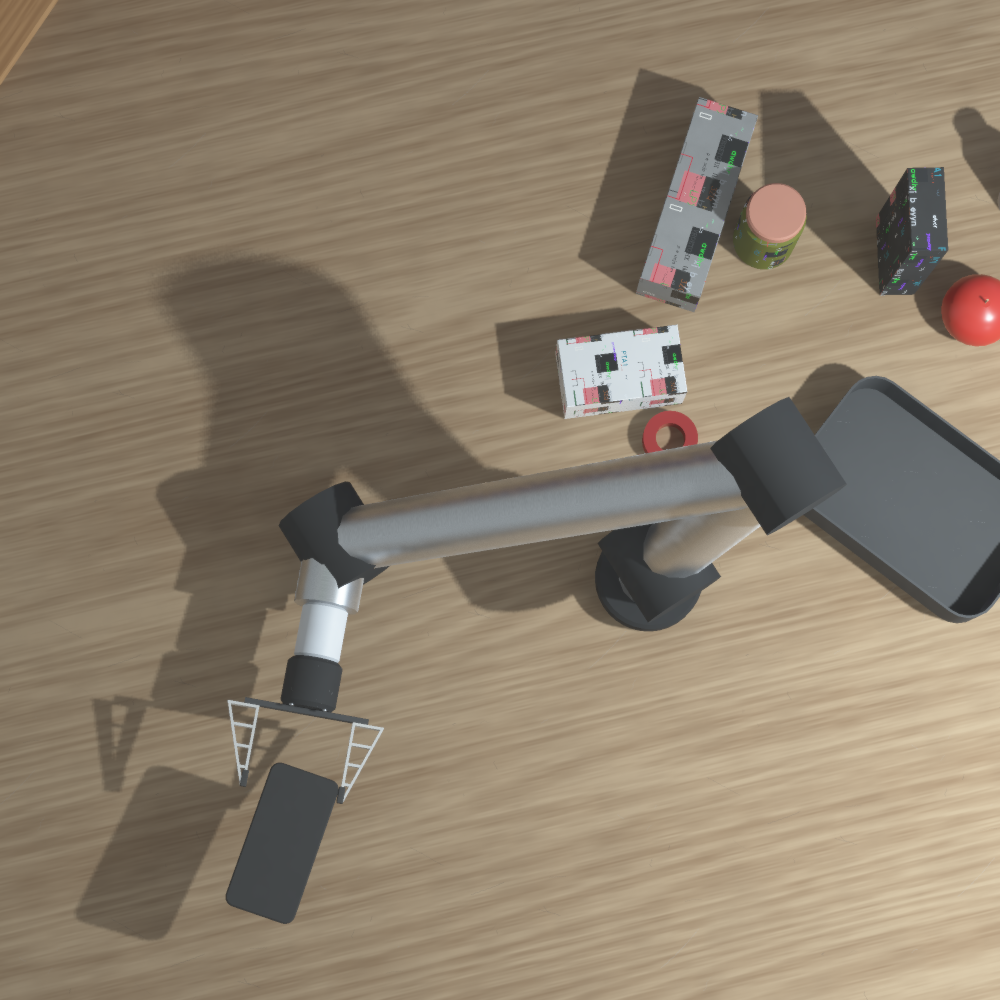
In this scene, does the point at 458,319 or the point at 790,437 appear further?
the point at 458,319

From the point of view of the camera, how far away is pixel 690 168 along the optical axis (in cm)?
237.5

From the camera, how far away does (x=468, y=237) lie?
243.4 cm

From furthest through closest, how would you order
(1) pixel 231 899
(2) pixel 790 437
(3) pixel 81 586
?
(3) pixel 81 586
(1) pixel 231 899
(2) pixel 790 437

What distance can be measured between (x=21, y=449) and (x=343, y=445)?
34.8 cm

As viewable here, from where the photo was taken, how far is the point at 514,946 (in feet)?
7.599

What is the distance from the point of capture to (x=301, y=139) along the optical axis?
245.0 centimetres

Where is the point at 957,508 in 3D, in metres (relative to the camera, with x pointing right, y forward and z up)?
(0.494, 2.389, -0.009)

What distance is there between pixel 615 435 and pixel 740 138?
1.136 feet

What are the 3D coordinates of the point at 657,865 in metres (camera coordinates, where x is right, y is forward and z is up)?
(0.166, 2.330, -0.385)

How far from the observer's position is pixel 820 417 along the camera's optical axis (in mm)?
2406

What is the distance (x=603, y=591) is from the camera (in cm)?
234.0

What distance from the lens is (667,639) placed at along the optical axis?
7.767 feet

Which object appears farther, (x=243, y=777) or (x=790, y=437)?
(x=243, y=777)

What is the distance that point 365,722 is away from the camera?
226.1 centimetres

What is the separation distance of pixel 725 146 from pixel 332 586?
63.6 centimetres

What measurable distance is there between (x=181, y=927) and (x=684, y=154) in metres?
0.978
